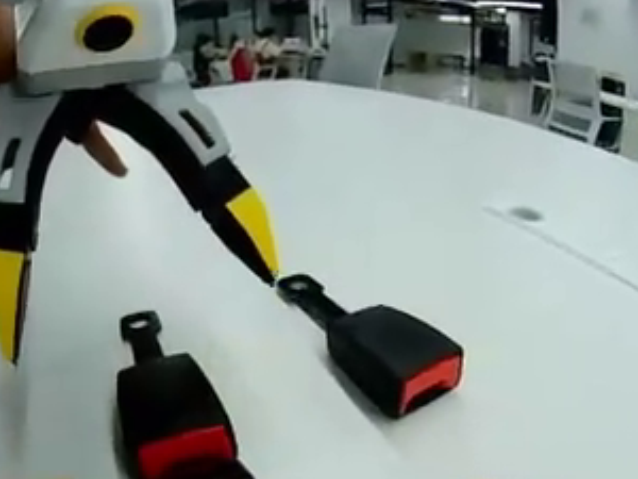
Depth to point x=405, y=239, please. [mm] 436
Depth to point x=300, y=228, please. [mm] 457
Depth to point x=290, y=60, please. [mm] 4599
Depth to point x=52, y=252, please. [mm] 415
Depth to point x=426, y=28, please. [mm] 5680
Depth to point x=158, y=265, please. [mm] 387
